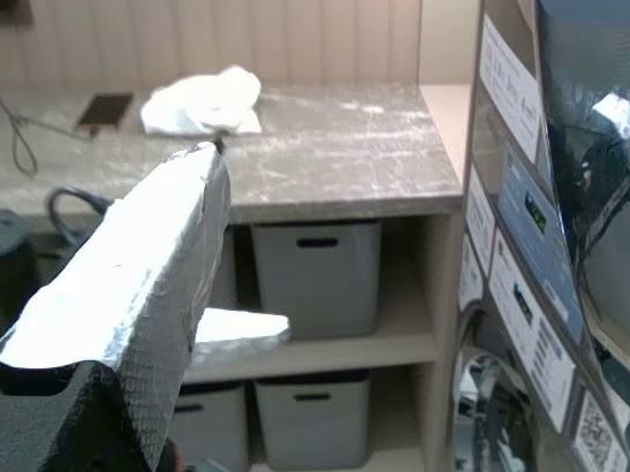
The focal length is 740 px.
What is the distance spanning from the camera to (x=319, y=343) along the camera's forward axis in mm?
1639

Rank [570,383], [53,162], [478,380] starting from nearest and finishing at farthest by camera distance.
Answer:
[570,383]
[478,380]
[53,162]

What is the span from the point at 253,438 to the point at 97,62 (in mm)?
934

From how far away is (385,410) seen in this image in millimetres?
1950

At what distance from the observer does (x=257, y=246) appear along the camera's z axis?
4.897ft

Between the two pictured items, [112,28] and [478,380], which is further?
[112,28]

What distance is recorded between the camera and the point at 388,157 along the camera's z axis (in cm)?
146.2

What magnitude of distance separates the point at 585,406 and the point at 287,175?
81.3cm

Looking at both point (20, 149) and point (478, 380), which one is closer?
point (478, 380)

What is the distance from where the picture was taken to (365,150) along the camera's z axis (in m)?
1.488

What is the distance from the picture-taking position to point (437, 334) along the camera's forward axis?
5.126 feet

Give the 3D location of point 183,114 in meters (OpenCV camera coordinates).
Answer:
(-0.247, -0.237, 1.520)

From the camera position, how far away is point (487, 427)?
1212 millimetres

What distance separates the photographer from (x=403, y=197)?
1349mm

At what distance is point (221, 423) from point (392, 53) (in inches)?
35.12

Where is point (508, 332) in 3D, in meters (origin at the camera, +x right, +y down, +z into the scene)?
(0.259, 0.129, 0.995)

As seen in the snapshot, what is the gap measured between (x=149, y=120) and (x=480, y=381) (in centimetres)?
80.7

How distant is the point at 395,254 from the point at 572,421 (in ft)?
3.373

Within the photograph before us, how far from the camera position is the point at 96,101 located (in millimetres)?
1671

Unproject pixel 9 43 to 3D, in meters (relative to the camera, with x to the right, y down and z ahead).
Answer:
(-0.612, -0.396, 1.645)

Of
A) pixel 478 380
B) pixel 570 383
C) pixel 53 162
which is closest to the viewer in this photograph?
pixel 570 383

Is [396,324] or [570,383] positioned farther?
[396,324]

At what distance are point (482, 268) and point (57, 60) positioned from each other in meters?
1.032
